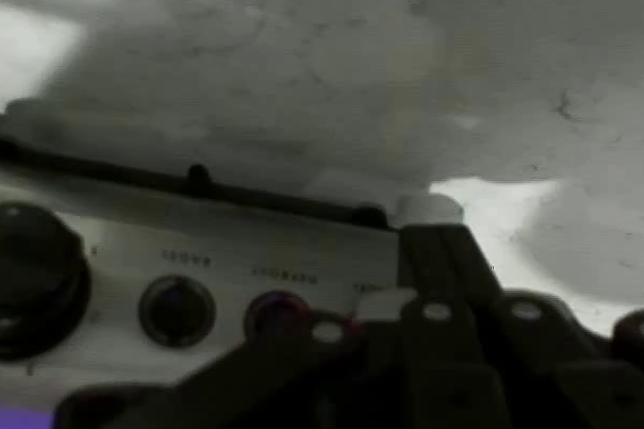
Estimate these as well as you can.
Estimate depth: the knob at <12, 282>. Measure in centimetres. The knob at <12, 282> sits about 15.3 cm away.
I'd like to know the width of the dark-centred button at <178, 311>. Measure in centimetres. 1.7 cm or so.
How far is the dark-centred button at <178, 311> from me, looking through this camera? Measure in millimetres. Roughly 170 mm from the viewpoint.
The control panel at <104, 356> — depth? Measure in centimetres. Around 16.1 cm.
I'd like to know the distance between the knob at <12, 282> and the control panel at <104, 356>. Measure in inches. It's about 1.0 in.
